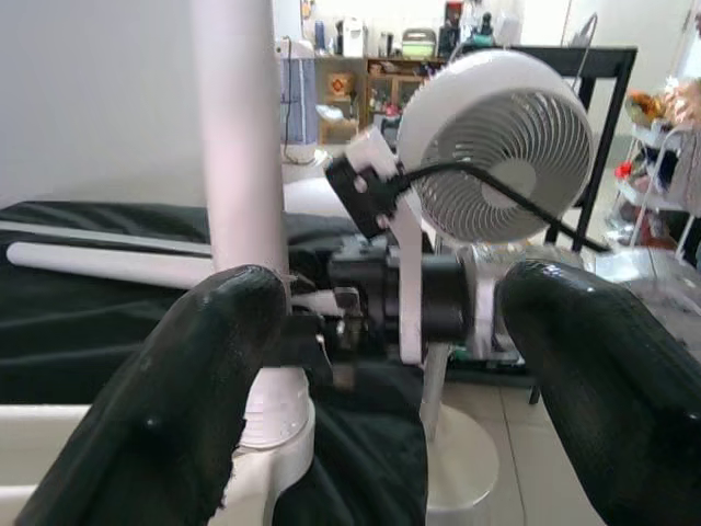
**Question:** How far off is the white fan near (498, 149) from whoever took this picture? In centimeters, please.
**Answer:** Roughly 46.5 centimeters.

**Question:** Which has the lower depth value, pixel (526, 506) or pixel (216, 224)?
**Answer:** Pixel (216, 224).

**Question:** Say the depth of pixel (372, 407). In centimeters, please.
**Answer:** Roughly 31.5 centimeters.

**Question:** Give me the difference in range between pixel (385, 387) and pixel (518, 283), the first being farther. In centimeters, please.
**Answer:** Roughly 23.3 centimeters.

